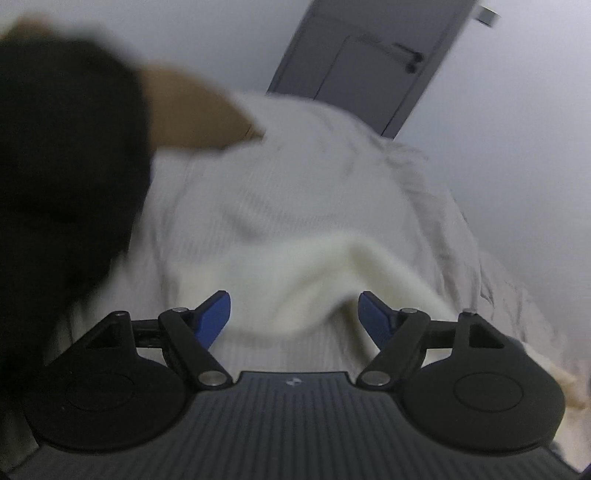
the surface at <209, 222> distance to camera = 24.9 centimeters
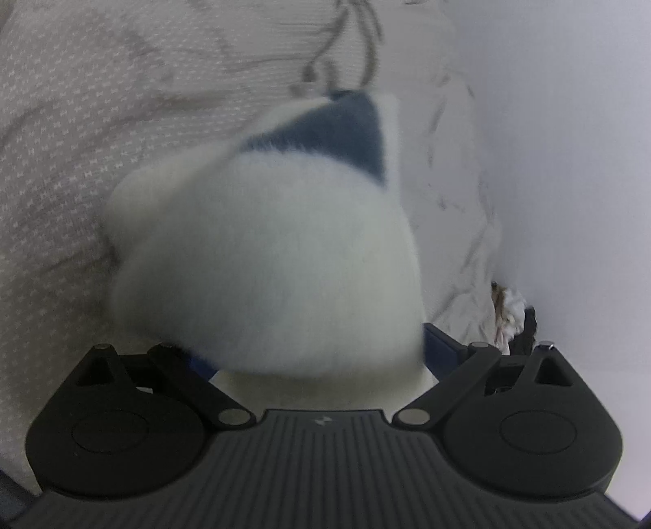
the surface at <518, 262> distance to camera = 118.0 centimeters
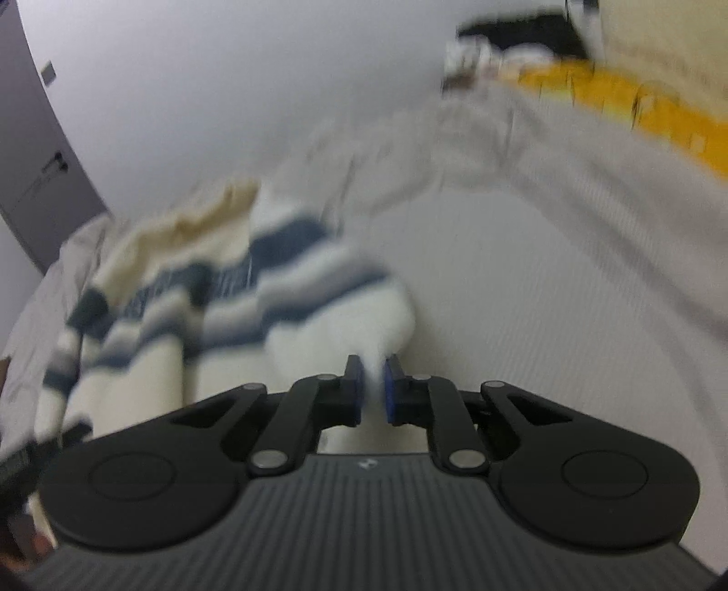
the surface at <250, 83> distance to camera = 102.0 centimeters
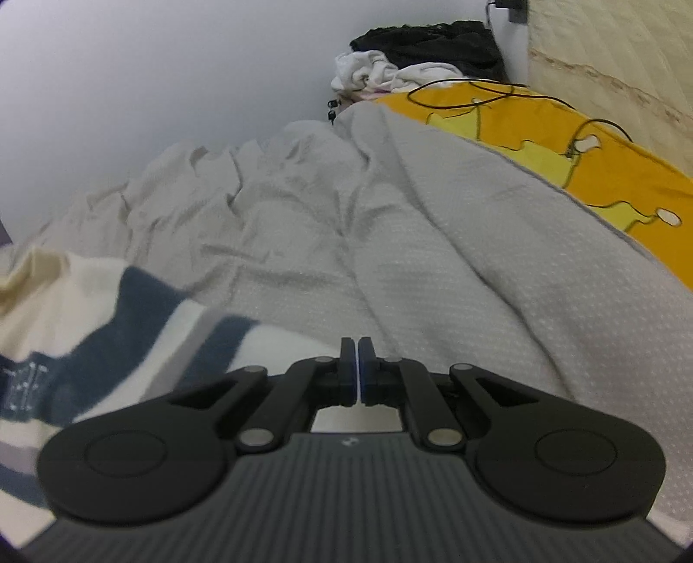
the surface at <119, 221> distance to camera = 39.4 centimeters
